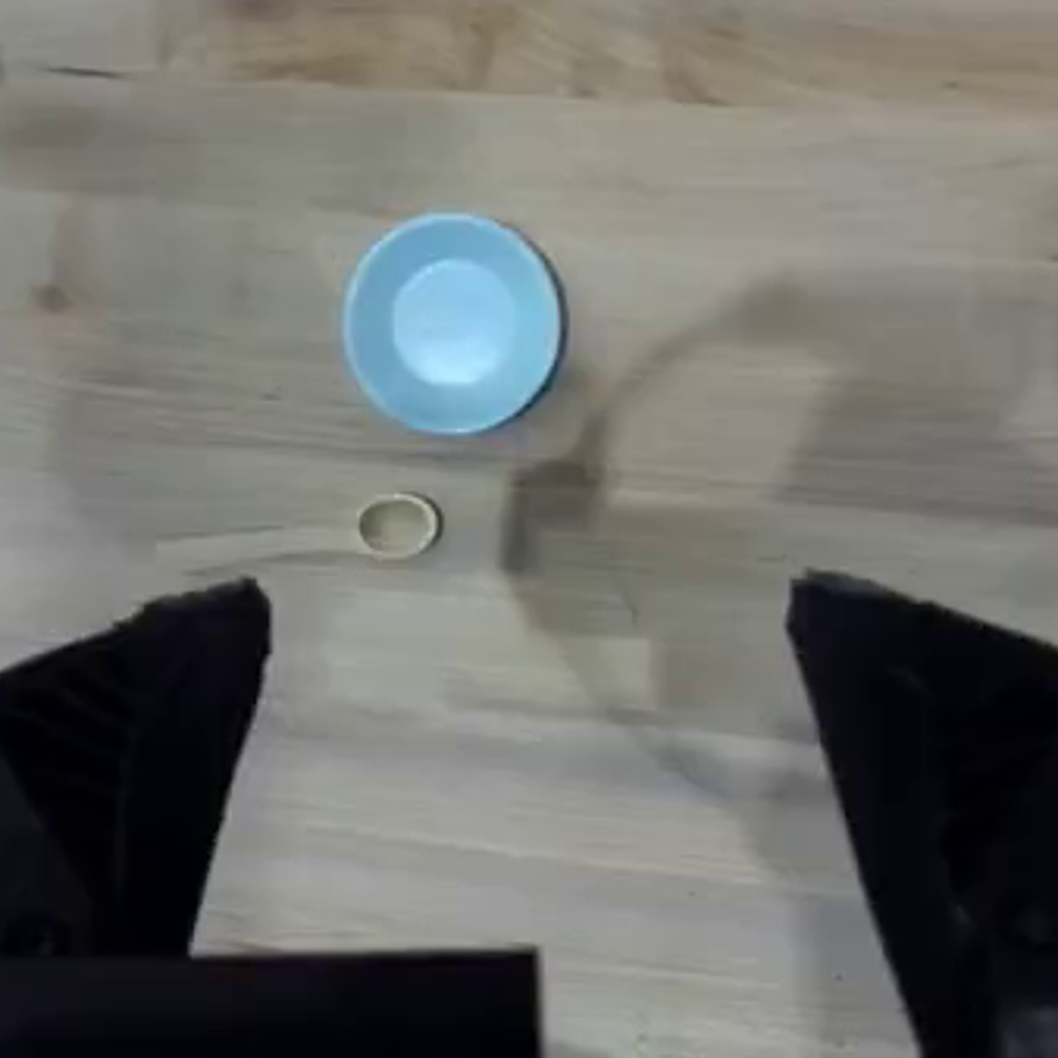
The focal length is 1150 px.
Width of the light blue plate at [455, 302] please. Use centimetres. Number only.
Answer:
7.8
